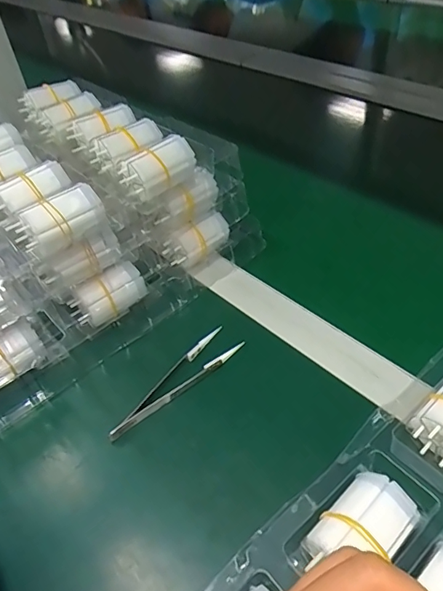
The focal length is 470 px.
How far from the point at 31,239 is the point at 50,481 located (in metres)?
0.22

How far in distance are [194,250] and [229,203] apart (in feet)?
0.18

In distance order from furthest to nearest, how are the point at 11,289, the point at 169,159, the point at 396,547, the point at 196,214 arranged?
the point at 196,214 > the point at 169,159 > the point at 11,289 > the point at 396,547

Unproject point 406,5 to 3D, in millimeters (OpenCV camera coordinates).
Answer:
(441, -692, 1111)

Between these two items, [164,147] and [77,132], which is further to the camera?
[77,132]

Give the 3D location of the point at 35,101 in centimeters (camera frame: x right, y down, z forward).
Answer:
(-19.5, -20.3, 48.8)

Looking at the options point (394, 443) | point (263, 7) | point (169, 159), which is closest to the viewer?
point (394, 443)

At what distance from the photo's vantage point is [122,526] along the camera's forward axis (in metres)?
0.46

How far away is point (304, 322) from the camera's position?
15.88 inches

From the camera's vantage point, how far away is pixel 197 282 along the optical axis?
44.3 cm

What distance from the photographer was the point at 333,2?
5.382ft

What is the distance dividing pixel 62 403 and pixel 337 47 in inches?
68.38

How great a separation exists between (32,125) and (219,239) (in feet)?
0.86

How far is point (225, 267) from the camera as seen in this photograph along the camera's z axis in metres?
0.45

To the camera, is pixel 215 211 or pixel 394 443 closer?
pixel 394 443

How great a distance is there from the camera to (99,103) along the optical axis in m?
0.49

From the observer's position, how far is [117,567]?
458 mm

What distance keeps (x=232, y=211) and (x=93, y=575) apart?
1.234 ft

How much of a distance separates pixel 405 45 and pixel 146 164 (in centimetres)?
110.3

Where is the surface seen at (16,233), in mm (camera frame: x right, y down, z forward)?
(-149, -46, 340)

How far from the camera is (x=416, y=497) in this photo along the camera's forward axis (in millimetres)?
280

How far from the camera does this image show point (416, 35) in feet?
3.81

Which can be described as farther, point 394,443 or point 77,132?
point 77,132
